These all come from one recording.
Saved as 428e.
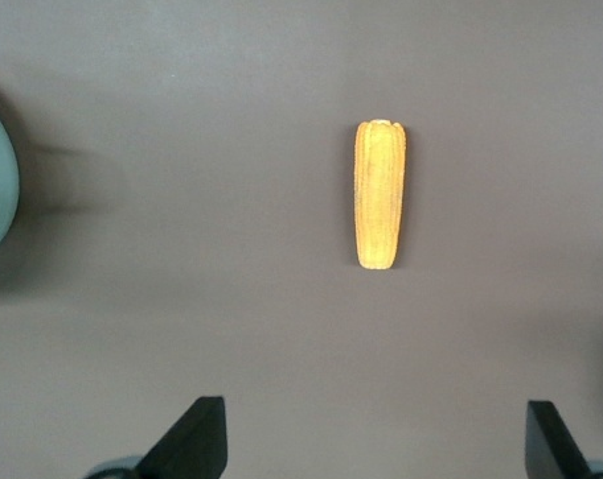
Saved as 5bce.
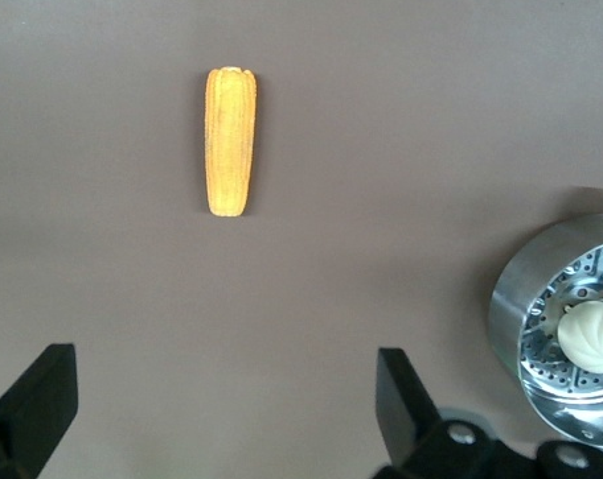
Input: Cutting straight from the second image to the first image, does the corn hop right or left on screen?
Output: right
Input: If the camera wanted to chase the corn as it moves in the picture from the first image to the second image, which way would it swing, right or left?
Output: left
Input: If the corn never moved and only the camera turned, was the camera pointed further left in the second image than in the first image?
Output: no
